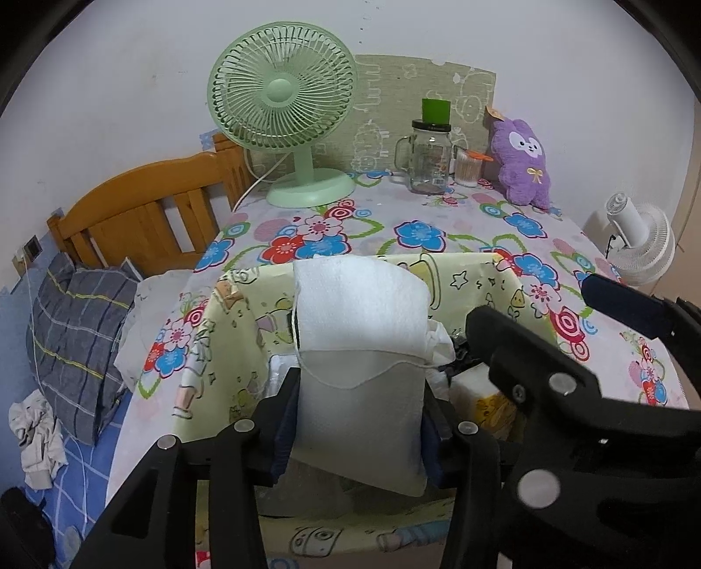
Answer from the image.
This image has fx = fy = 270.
| distance camera to point (446,147) | 40.1 centimeters |
| viewer distance to point (245,181) | 54.1 centimeters |
| 3D dist point (446,147) to point (575,259) | 29.7 centimeters |
| viewer distance to point (498,328) | 7.5 centimeters |
| closer: point (327,477) or point (223,162) | point (327,477) |
